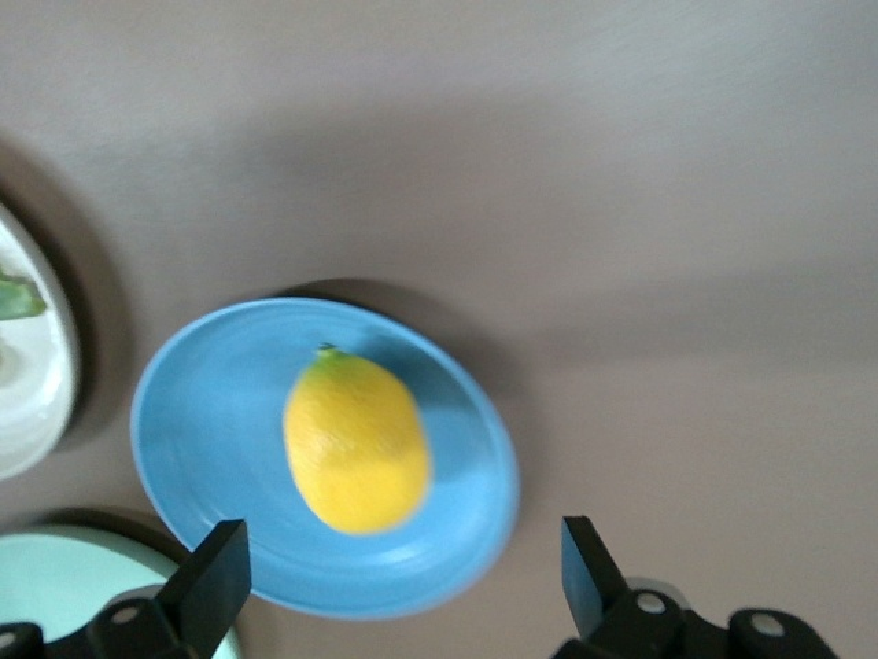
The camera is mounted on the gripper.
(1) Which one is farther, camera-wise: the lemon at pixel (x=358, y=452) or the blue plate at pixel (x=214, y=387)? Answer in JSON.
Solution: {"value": "blue plate"}
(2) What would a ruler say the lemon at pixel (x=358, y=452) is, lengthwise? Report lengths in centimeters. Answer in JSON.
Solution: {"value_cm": 8.7}
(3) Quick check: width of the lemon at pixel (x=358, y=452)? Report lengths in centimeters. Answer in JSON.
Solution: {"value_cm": 5.9}
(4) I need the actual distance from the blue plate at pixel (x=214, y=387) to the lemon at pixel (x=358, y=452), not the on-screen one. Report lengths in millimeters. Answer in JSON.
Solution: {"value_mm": 112}
